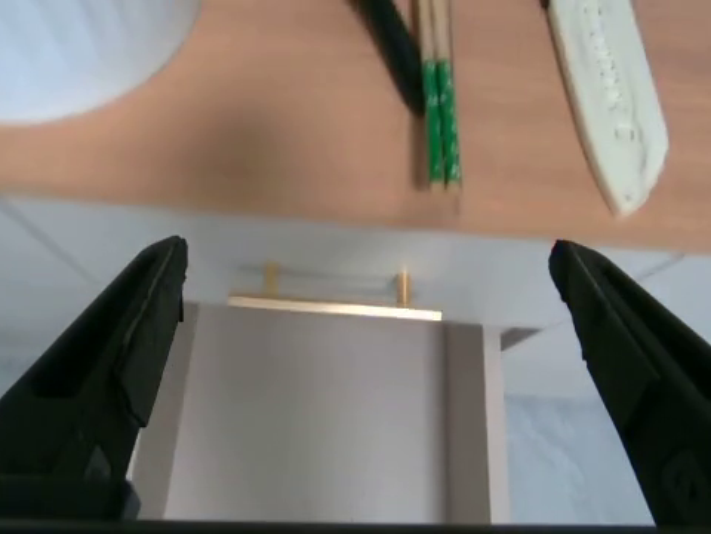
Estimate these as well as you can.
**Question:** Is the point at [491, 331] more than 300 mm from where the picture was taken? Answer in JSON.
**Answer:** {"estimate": true}

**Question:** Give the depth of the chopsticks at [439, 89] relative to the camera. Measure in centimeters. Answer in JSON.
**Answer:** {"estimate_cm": 26.8}

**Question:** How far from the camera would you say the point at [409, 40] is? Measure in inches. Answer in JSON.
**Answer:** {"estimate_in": 10.7}

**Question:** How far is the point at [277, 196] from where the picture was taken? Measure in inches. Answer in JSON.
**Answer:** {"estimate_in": 9.7}

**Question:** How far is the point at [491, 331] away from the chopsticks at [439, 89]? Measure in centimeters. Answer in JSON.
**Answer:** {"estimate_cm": 31.8}

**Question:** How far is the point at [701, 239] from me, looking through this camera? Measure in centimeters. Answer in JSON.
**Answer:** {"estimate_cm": 27.5}

